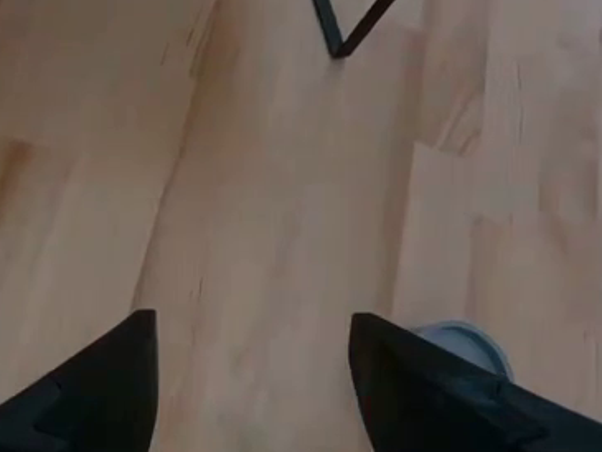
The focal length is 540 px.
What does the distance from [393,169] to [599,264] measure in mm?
153

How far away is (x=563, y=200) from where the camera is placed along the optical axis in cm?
37.8

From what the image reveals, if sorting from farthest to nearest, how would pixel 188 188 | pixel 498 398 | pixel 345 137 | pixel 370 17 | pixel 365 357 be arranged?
1. pixel 345 137
2. pixel 370 17
3. pixel 188 188
4. pixel 365 357
5. pixel 498 398

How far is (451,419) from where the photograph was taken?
7.4cm

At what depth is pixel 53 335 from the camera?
0.233 metres

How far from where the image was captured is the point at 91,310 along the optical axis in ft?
0.797

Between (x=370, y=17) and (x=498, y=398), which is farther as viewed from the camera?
(x=370, y=17)

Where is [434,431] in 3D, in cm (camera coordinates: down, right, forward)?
(2.9, 1.9, 7.8)

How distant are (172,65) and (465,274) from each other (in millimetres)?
209

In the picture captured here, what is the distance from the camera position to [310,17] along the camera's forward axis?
343 millimetres

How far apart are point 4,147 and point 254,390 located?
174 mm

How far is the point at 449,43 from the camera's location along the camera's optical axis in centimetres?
38.0

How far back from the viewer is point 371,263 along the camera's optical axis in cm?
31.0

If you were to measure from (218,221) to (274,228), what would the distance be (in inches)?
1.24

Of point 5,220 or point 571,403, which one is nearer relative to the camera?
point 5,220

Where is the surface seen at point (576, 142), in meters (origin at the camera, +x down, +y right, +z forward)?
(-0.056, 0.185, 0.399)

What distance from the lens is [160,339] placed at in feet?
0.828

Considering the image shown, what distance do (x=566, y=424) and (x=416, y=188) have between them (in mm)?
274

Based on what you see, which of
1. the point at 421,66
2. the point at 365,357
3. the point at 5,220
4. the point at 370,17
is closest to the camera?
the point at 365,357

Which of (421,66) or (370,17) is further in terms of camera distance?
(421,66)

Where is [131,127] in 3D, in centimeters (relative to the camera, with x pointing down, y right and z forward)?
(-5.2, -9.1, 27.7)

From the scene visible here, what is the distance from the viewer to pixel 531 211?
0.365 m

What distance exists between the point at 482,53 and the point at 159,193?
0.812ft
